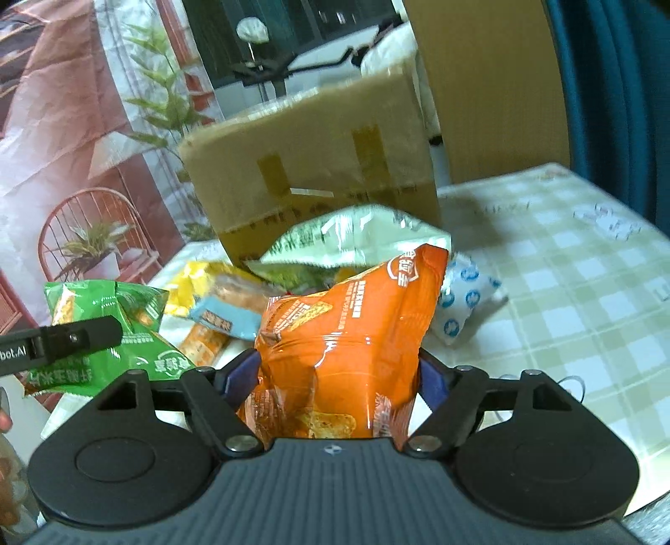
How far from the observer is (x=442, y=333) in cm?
24.6

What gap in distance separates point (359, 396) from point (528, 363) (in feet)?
0.613

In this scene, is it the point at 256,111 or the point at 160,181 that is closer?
the point at 256,111

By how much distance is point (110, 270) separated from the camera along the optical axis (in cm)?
89.8

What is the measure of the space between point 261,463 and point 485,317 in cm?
26.3

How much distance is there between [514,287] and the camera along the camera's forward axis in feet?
0.913

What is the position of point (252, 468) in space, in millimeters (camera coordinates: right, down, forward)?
(-15, 35, 49)

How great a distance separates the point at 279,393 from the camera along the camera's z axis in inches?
4.35

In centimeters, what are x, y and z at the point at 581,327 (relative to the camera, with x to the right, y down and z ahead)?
(21.8, 4.3, 20.7)

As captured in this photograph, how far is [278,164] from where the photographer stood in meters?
0.331

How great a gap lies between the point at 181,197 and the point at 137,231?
8.63 inches

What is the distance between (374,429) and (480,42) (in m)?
0.719

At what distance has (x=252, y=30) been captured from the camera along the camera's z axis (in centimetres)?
137.0

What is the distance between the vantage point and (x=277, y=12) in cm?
136.0

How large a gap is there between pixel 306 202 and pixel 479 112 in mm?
510

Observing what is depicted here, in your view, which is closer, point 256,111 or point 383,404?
point 383,404

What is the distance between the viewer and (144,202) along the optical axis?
962 millimetres

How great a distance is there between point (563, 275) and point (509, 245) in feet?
0.283

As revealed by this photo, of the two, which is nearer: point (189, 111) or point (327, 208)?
point (327, 208)

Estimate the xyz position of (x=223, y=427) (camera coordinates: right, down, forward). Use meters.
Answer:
(-0.025, 0.034, 0.062)

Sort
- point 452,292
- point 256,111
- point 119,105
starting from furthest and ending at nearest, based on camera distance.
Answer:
1. point 119,105
2. point 256,111
3. point 452,292

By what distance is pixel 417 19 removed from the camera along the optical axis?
0.498 meters

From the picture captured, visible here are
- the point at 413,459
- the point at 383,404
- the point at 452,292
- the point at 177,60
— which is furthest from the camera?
the point at 177,60
